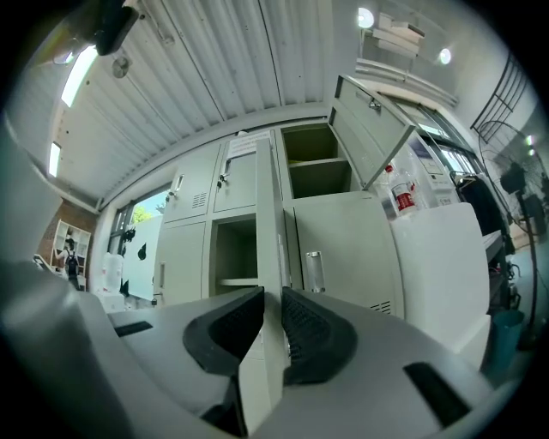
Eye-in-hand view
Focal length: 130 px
As seen in the photo, which lies farther from the camera: the swung-out locker door at (268,215) or the spot at (163,178)?
the spot at (163,178)

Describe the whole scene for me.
A gripper with black fingers is in front of a bank of pale metal lockers, some of them open with empty compartments. Above is a white ribbed ceiling with bright lights, and there is a window to the left. On the right, a bottle with a red label stands on a white surface, with a fan-like object further over.

Depth to the spot at (311,168), please. Measure in centimetres.
53.6 cm

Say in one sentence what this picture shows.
It is a wide-angle view from a gripper at a set of pale lockers in a room with a white ribbed ceiling.

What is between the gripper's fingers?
The edge of an open, light-coloured locker door is between the fingers.

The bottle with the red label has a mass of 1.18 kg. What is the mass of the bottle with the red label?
1.18 kg

Seen from the camera, which is farther off, the spot at (208,222) or the spot at (184,305)?
the spot at (208,222)

